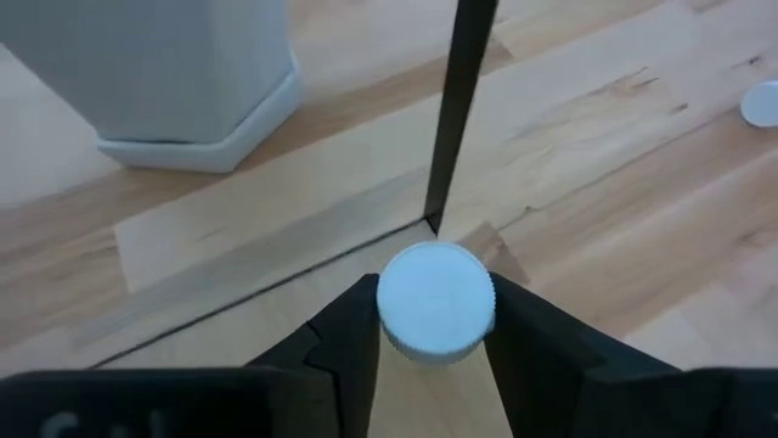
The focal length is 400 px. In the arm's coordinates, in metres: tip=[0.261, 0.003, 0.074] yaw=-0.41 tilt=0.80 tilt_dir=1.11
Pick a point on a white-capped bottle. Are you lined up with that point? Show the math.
White-capped bottle: pixel (435, 302)
Spot straight below the gripper: (429, 291)
Offset right in the image ≈ -0.001 m
Offset up in the image ≈ -0.007 m
Image right, in the arm's axes = (cos(yaw), sin(yaw)) = (cos(-0.41), sin(-0.41)) = (0.917, -0.399)
Image up, in the arm's axes = (-sin(yaw), cos(yaw)) = (0.399, 0.917)
Move = offset right * image right + offset up * image up = -0.001 * (0.917, -0.399) + (-0.007) * (0.399, 0.917) = (-0.004, -0.006) m
Target = tip + move = (0.261, 0.003) + (-0.004, -0.006) = (0.257, -0.003) m
Length of the move = sqrt((-0.004)^2 + (-0.006)^2) = 0.007 m
Lined up (within 0.02 m)? 0.007 < 0.02, so yes
